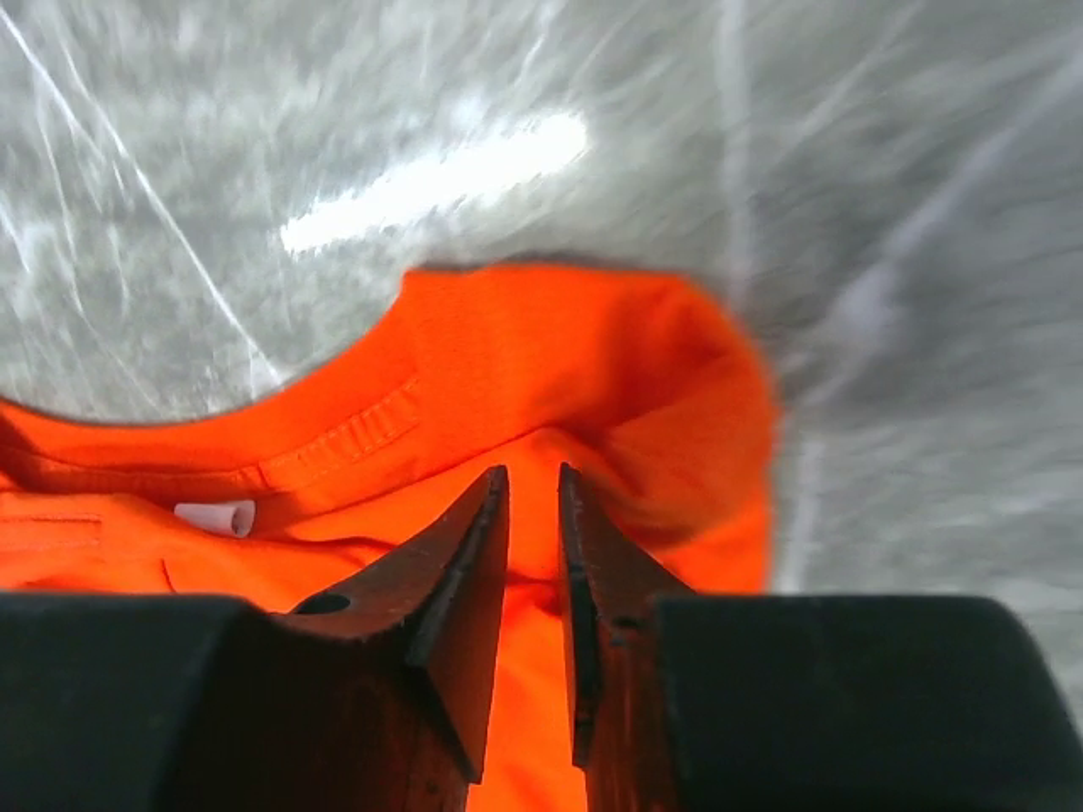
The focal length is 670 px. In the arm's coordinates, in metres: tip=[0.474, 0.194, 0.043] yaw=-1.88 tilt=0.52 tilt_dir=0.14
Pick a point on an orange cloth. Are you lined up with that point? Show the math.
Orange cloth: at (528, 367)
Spot straight below the gripper: (549, 454)
Offset right in the picture: about -0.005 m
Offset up in the picture: about 0.022 m
Picture right, in the arm's axes = (cos(yaw), sin(yaw)) = (cos(-1.88), sin(-1.88)) = (-0.304, -0.953)
Picture up, in the arm's axes = (-sin(yaw), cos(yaw)) = (0.953, -0.304)
Move = offset right * picture right + offset up * picture up = -0.005 * (-0.304, -0.953) + 0.022 * (0.953, -0.304) = (0.022, -0.002) m
Goal = tip + move = (0.474, 0.194) + (0.022, -0.002) = (0.496, 0.192) m
Distance to move = sqrt(0.022^2 + (-0.002)^2) = 0.022 m
Lined up (within 0.02 m)? 0.022 >= 0.02, so no
